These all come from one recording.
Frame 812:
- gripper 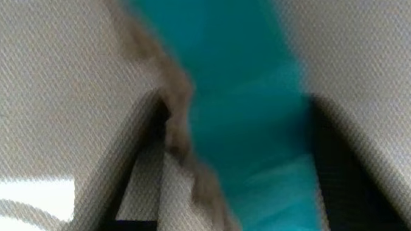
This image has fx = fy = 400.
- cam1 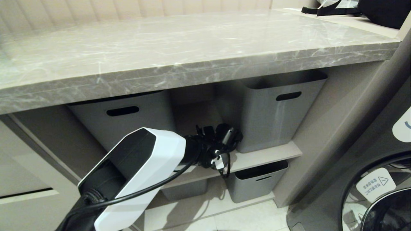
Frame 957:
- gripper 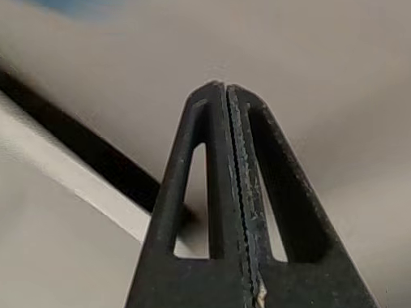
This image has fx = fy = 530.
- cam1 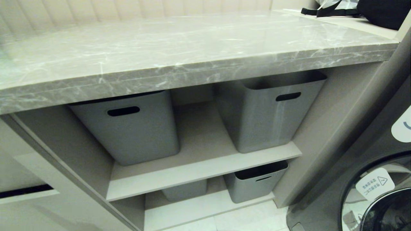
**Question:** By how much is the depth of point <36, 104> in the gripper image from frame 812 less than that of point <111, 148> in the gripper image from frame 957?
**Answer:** 3.8 in

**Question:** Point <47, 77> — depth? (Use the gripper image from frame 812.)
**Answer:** 5.6 in

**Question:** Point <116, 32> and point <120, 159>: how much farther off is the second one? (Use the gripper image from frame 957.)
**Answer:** 2.2 in

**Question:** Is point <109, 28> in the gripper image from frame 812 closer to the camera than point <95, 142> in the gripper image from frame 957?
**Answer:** yes

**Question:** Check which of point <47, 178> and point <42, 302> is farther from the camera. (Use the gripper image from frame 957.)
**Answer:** point <42, 302>

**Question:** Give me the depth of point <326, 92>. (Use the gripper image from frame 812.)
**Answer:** 5.9 in

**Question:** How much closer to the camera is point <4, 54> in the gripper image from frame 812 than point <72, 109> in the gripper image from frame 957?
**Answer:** 3.4 in

